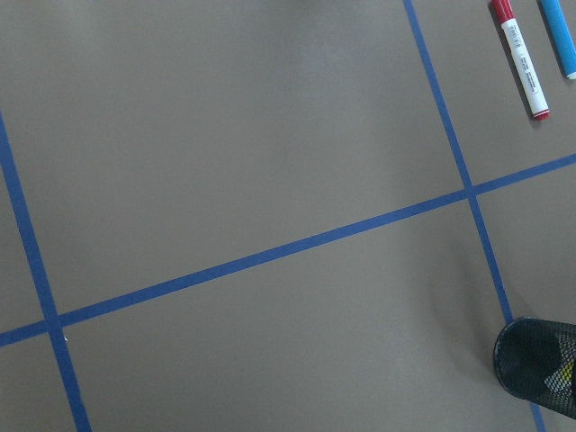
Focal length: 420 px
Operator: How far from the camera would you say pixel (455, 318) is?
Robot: Roughly 41.3 cm.
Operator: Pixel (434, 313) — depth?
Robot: Roughly 40.8 cm.
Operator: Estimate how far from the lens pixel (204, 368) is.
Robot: Roughly 35.4 cm.
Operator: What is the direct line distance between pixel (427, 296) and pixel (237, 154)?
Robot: Roughly 22.8 cm.
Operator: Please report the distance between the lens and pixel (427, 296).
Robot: Roughly 40.8 cm.
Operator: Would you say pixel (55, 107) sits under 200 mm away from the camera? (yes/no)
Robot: No.
